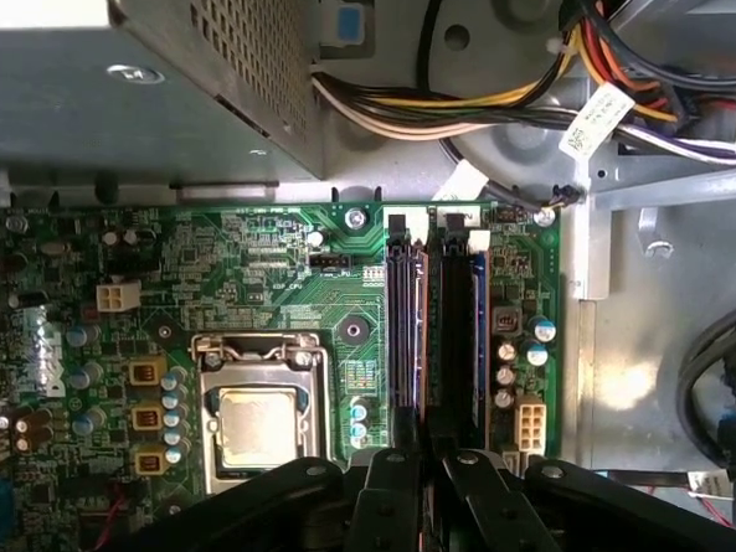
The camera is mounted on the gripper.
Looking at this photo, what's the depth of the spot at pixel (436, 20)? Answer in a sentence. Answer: The spot at pixel (436, 20) lies at roughly 18.9 cm from the camera.
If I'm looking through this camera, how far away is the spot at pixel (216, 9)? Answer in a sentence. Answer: Along the camera's viewing axis, the spot at pixel (216, 9) is 7.3 cm out.
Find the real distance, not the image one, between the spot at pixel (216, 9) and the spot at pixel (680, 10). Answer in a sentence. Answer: Measured in 3D, the distance from the spot at pixel (216, 9) to the spot at pixel (680, 10) is 12.2 cm.
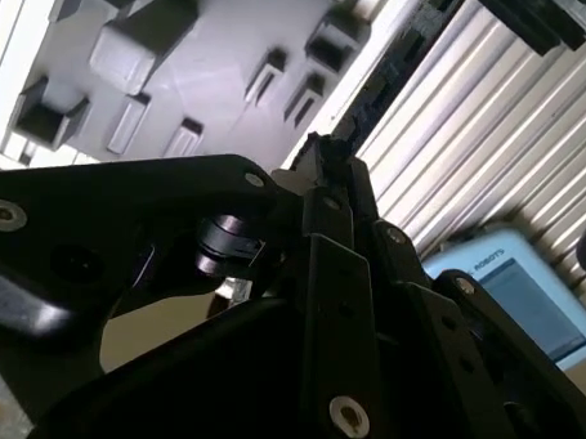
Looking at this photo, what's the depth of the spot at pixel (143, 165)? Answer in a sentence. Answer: The spot at pixel (143, 165) lies at roughly 9.7 cm from the camera.
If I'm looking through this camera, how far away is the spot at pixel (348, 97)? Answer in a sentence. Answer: Along the camera's viewing axis, the spot at pixel (348, 97) is 41.3 cm out.
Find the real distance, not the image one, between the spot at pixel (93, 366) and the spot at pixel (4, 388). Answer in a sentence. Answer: Measured in 3D, the distance from the spot at pixel (93, 366) to the spot at pixel (4, 388) is 1.1 cm.
